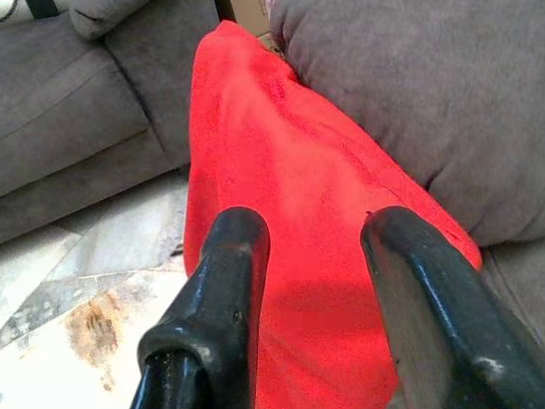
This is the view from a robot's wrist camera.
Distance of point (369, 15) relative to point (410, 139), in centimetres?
8.6 centimetres
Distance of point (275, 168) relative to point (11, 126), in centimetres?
76.9 centimetres
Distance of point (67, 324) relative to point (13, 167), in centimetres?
35.5 centimetres
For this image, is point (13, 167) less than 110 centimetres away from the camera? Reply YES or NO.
YES
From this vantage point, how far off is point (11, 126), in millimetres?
773 millimetres
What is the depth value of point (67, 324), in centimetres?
86.0 centimetres
